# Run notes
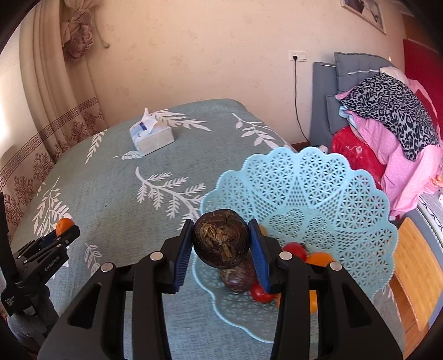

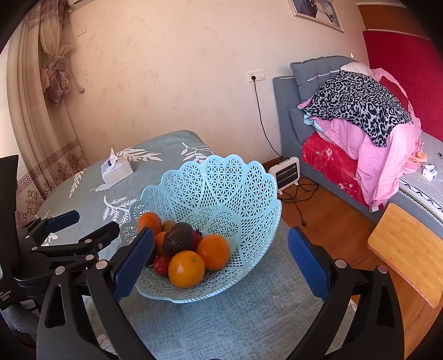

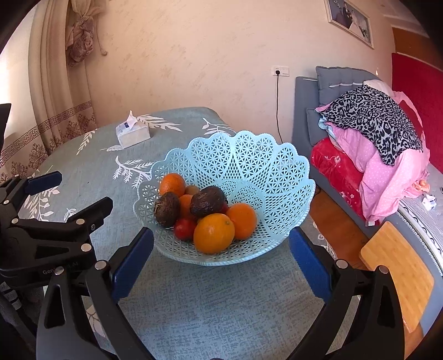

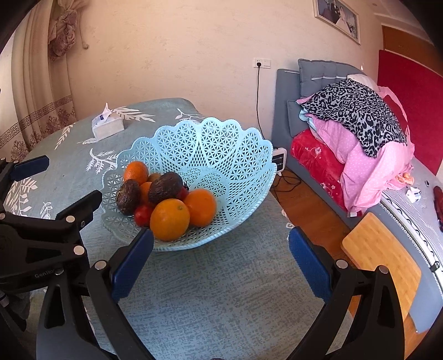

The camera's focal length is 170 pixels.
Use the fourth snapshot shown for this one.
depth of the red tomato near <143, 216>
16.5 centimeters
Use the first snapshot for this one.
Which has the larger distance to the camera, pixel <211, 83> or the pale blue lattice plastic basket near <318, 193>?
Pixel <211, 83>
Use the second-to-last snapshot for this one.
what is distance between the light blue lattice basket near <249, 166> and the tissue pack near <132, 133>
34.8 centimeters
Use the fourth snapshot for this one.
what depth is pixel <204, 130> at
26.4 centimeters
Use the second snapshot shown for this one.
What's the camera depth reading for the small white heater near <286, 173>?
129.9 centimeters
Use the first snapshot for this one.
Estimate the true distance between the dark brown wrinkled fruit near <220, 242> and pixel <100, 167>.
42.4 centimeters
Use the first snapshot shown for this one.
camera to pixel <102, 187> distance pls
31.2 centimeters
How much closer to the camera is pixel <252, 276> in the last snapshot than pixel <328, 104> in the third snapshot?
103.1 centimeters
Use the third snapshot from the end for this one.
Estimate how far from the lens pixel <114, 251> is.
23.2 centimeters
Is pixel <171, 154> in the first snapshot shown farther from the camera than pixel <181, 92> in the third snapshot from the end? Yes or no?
No
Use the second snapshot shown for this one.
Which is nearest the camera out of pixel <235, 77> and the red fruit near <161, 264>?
The red fruit near <161, 264>
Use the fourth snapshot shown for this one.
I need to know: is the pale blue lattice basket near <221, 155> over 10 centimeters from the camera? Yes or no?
Yes
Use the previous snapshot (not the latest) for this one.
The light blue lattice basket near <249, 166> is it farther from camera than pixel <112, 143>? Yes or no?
No
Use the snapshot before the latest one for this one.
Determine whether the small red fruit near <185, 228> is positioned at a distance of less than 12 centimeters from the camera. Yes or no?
No
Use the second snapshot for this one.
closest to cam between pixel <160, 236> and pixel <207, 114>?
Pixel <160, 236>
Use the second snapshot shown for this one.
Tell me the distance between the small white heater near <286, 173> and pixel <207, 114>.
77.6 centimeters
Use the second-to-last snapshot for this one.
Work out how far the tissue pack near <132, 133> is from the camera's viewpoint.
42.0 centimeters
